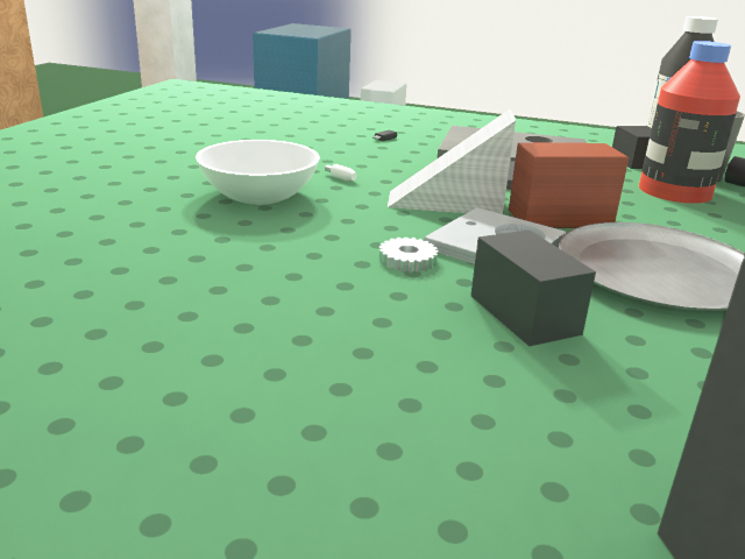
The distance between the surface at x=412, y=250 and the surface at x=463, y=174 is 10.4 cm.
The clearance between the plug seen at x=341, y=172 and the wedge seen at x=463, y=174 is 3.7 cm.
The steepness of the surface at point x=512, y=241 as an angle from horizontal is 0°.
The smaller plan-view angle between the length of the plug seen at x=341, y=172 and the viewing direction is 52°.
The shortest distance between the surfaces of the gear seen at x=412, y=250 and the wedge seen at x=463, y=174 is 8.1 cm.
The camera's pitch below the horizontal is 26°.
